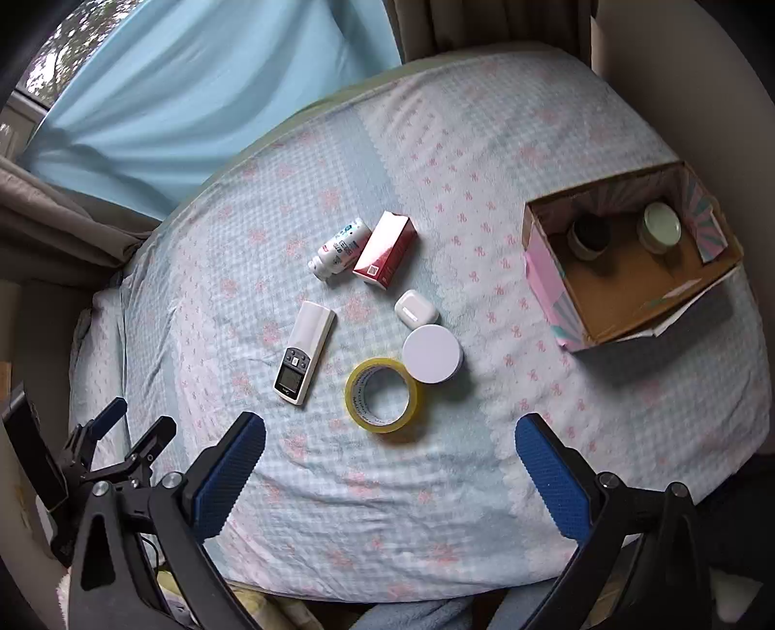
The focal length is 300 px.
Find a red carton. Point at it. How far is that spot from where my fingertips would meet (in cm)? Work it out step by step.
Where the fingertips would meet: pixel (390, 413), depth ≈ 12.9 cm
Red carton: pixel (394, 232), depth ≈ 40.1 cm
Forward = object depth - fingertip depth = 40.1 - 12.9 = 27.2 cm
Right of the fingertips ≈ 0.7 cm
Down from the fingertips ≈ -17.4 cm
Distance = √(forward² + right² + down²) = √(27.2² + 0.7² + (-17.4)²) = 32.3 cm
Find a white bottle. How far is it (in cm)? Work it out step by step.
Pixel: (343, 250)
Edge pixels: (314, 274), (368, 228)
Apparent span = √((368 - 314)² + (274 - 228)²) = 71 px
Actual span ≈ 10.6 cm
Depth = focal length × actual span / apparent span = 300 × 10.6 / 71 = 44.8 cm
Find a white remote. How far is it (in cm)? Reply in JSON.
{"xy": [313, 320], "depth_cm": 44.0}
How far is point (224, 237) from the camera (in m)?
0.566
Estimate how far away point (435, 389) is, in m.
0.385
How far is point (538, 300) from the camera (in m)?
0.362
